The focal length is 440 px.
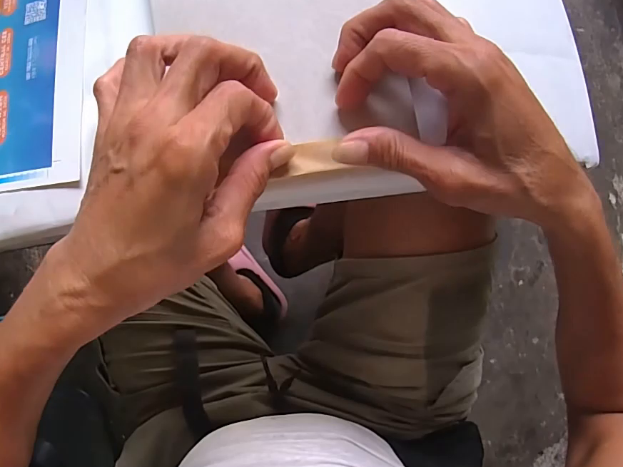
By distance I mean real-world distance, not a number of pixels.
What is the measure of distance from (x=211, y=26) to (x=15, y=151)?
142 mm

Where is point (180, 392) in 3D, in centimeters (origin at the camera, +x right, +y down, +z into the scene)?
(-13.9, 17.1, 43.4)

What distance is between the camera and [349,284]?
1.384 feet

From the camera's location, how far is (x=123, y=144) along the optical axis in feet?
0.58

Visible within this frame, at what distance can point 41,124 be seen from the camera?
22.4cm

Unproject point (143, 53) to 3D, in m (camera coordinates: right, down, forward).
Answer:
(-0.076, -0.089, 0.187)

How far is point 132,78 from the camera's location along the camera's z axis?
0.19 metres

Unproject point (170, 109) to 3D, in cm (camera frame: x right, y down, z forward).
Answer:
(-5.9, -5.5, 17.9)

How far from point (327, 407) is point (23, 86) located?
15.89 inches

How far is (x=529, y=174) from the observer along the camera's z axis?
188 mm

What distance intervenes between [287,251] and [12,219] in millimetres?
488

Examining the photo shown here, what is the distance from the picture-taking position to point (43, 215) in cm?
22.9

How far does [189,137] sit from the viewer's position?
6.59 inches

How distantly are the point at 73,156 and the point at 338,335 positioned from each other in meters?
0.30

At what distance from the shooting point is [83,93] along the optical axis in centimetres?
22.8

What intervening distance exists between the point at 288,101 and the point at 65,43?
0.15 m

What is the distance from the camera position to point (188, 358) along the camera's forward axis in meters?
0.44
